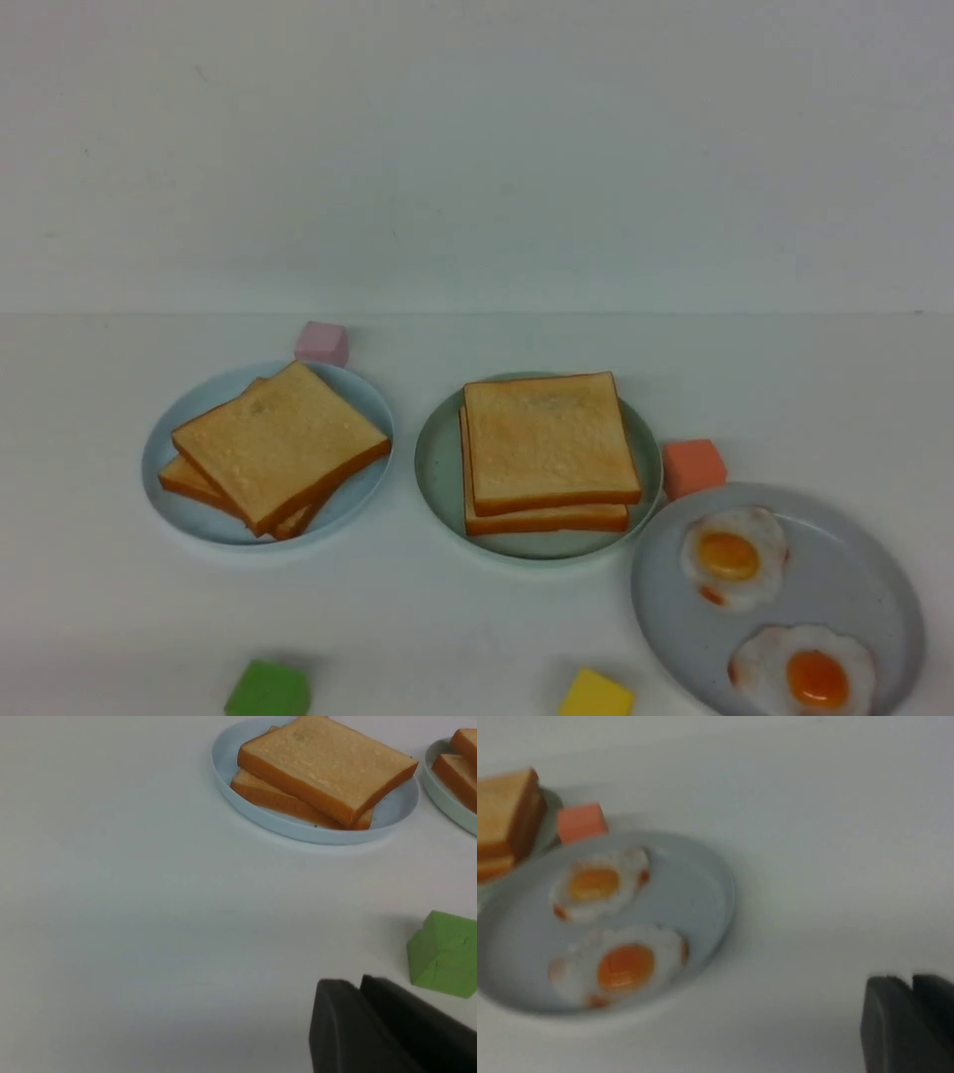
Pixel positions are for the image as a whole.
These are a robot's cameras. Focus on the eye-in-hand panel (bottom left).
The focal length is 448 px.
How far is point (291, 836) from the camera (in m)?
0.352
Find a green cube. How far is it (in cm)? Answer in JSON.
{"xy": [449, 954], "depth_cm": 24.6}
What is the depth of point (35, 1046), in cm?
22.1
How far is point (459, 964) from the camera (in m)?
0.248
